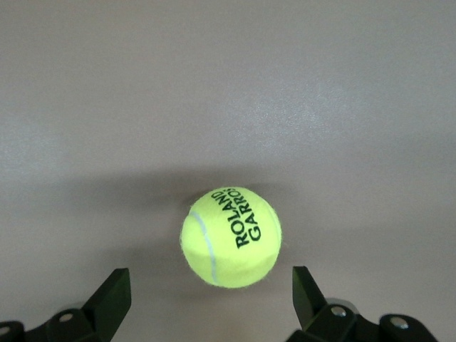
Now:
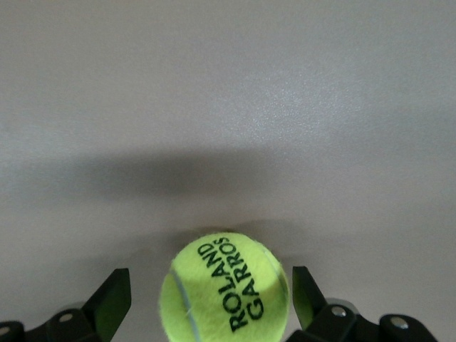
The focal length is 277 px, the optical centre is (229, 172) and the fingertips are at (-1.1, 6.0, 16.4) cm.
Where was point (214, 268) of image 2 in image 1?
[224, 205]
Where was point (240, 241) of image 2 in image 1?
[243, 190]
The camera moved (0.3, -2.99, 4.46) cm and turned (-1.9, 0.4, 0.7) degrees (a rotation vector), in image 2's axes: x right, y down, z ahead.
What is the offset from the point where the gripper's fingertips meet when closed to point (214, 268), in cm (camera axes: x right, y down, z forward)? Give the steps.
Same point in image 1: (224, 205)
Lens distortion: small
Corrected for the turn = (224, 205) rotated by (1.9, -0.4, -0.7) degrees = (222, 196)
Disparity in y = 196 − 268 = -72 px
Pixels from centre = 196 − 172 = 24 px
Depth = (focal length × move down − pixels from centre × move ahead) / disparity = (277 × (-2.99) − 24 × 4.46) / (-72) = (-828.23 − 107.04) / (-72) = -935.27 / (-72) = 13.0 cm
Right of the camera = (x − centre x) × depth / focal length = (214 − 229) × 13.0 / 277 = -0.7 cm
Down from the camera = (y − centre y) × depth / focal length = (268 − 172) × 13.0 / 277 = 4.5 cm
Offset = (right, down, depth) − fingertips = (-0.7, 4.5, 13.0) − (-1.1, 6.0, 16.4) = (0.4, -1.5, -3.4) cm
Between the fingers? no
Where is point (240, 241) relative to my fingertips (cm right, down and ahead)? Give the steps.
Same point in image 1: (243, 190)
Lens distortion: small
Corrected for the turn = (243, 190) rotated by (1.9, -0.4, -0.7) degrees = (241, 181)
Disparity in y = 181 − 241 = -60 px
Pixels from centre = 181 − 172 = 9 px
Depth = (focal length × move down − pixels from centre × move ahead) / disparity = (277 × (-2.99) − 9 × 4.46) / (-60) = (-828.23 − 40.14) / (-60) = -868.37 / (-60) = 14.5 cm
Right of the camera = (x − centre x) × depth / focal length = (240 − 229) × 14.5 / 277 = 0.6 cm
Down from the camera = (y − centre y) × depth / focal length = (241 − 172) × 14.5 / 277 = 3.6 cm
Offset = (right, down, depth) − fingertips = (0.6, 3.6, 14.5) − (-1.1, 6.0, 16.4) = (1.7, -2.4, -1.9) cm
Between the fingers? no
